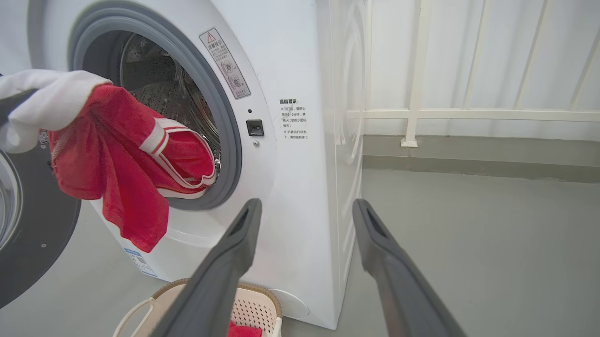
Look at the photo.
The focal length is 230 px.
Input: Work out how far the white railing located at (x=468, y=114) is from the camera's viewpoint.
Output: 92.9 centimeters
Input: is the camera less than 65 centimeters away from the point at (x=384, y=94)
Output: no
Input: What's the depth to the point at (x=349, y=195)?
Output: 44.4 centimeters
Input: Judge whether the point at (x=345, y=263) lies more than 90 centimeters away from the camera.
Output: no
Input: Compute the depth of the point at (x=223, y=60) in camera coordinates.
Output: 26.6 centimeters
